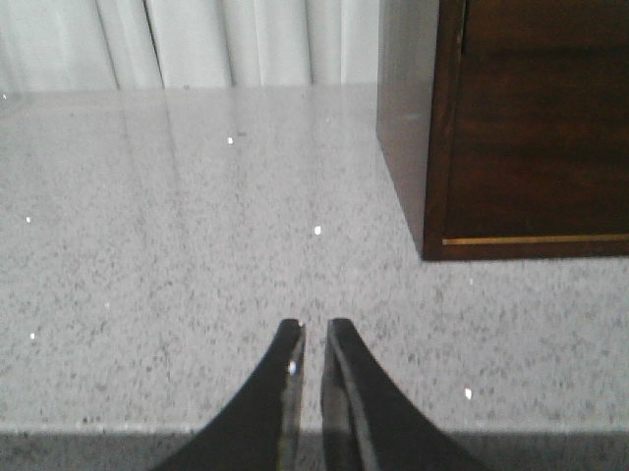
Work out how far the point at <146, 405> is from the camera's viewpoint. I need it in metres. 0.214 m
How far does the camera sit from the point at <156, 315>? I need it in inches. 10.5 in
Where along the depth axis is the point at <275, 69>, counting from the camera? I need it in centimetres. 75.9 cm
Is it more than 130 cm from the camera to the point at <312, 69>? No
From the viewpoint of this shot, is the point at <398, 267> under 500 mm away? Yes
